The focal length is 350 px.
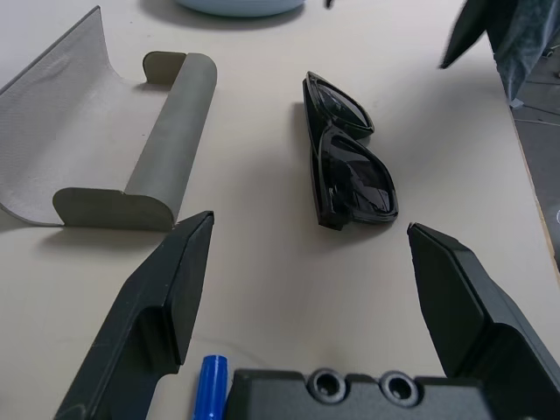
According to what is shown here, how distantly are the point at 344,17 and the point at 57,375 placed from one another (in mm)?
453

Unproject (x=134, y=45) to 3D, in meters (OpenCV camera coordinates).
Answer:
(-0.141, -0.163, 0.332)

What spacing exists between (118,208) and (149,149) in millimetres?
36

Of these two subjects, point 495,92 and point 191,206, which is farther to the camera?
point 495,92

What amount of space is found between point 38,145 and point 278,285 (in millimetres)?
154

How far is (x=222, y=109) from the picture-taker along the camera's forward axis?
265 mm

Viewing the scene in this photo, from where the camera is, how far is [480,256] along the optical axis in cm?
18.4

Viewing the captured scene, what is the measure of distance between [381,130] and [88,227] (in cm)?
20.5

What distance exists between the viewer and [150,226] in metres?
0.177

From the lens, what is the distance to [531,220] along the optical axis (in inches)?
8.03

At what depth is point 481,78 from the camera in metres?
0.326

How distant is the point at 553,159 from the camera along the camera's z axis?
58.50 inches

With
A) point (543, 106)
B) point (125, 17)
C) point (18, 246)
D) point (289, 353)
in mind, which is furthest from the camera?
point (543, 106)

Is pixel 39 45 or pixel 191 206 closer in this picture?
pixel 191 206

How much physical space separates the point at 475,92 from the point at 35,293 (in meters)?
0.355

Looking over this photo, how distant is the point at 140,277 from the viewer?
8.5 cm

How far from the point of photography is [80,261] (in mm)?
164

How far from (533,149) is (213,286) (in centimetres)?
183.2

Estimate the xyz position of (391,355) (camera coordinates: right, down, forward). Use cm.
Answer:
(4.7, 6.0, 14.4)

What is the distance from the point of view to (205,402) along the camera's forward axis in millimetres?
121

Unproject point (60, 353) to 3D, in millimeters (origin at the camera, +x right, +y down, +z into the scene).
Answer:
(-87, 56, 135)

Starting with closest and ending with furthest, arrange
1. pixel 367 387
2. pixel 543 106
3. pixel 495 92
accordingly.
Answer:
pixel 367 387, pixel 495 92, pixel 543 106

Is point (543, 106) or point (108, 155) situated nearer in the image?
point (108, 155)
